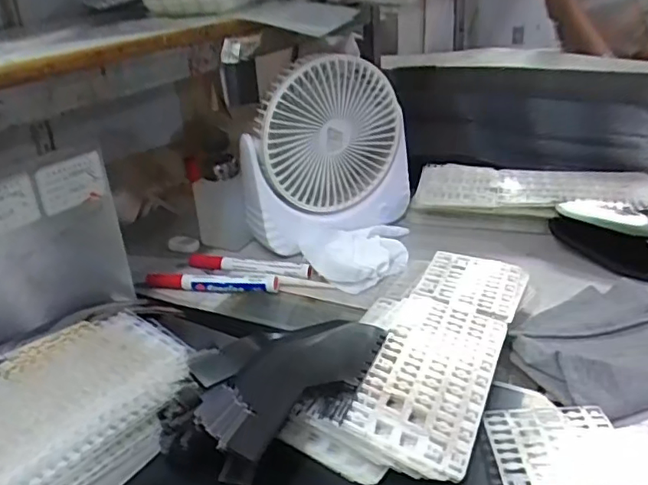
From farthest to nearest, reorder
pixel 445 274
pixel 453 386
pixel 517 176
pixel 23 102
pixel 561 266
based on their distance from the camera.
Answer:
pixel 517 176
pixel 561 266
pixel 445 274
pixel 453 386
pixel 23 102

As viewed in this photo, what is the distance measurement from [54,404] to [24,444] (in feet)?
0.109

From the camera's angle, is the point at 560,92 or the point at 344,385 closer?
the point at 344,385

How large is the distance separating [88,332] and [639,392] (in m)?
0.401

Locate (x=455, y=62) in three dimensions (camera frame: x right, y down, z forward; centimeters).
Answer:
(19.4, -26.7, 85.3)

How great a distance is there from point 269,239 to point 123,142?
320 mm

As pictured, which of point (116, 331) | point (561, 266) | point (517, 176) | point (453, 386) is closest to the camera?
point (453, 386)

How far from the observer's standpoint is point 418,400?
372 millimetres

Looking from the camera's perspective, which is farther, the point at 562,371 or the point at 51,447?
the point at 562,371

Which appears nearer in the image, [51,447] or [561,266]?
[51,447]

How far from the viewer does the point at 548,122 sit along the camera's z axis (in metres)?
0.757

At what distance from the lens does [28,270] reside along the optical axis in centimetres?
47.0

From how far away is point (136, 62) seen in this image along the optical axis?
407 mm

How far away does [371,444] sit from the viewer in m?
0.348

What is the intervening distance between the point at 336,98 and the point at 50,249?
1.006 ft

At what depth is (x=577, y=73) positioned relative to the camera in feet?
2.347

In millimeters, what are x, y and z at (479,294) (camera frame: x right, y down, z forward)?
(131, 44, 486)

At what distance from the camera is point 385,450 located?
0.345 m

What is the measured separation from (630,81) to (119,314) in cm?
66.6

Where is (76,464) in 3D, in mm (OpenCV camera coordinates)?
(-154, 139, 359)

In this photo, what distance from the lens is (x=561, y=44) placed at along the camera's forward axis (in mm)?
1203

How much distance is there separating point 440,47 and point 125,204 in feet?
1.898

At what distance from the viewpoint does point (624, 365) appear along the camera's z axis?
41.0 cm
